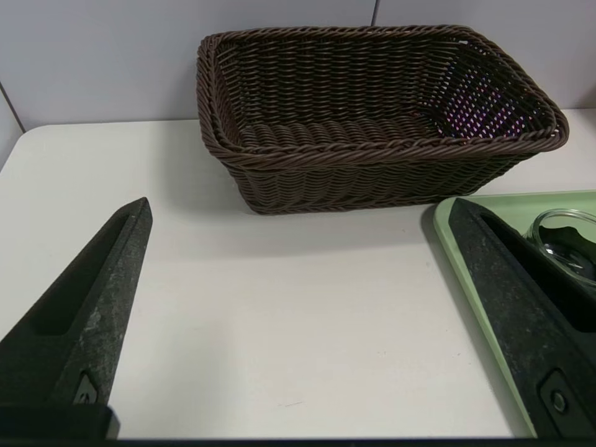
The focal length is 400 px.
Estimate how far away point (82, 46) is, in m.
0.41
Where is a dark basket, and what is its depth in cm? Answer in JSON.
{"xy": [367, 118], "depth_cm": 47.2}
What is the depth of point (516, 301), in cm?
8.7
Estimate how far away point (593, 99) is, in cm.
50.6
